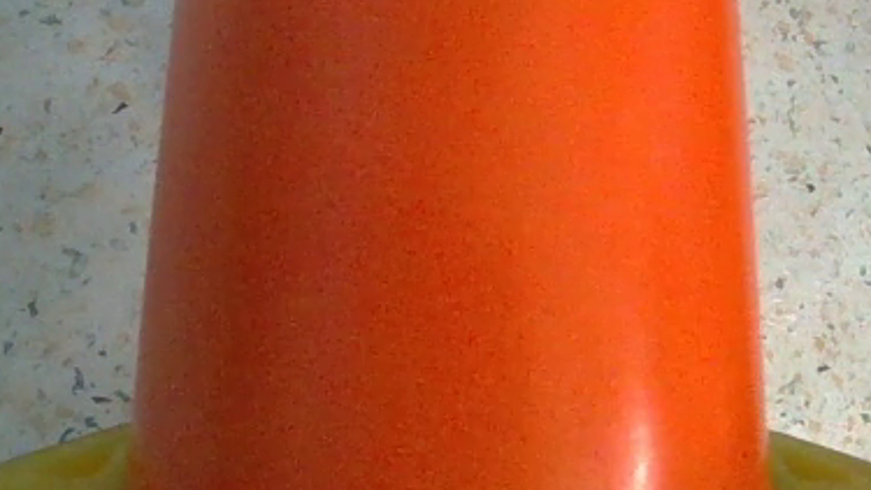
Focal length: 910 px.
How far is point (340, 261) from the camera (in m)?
0.059
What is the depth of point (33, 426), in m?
0.147
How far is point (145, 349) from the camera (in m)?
0.068
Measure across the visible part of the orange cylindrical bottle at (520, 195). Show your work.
True span ≈ 4.6 cm
Edge pixels: (156, 195), (749, 195)
Span in pixels = 749 − 156 = 593 px
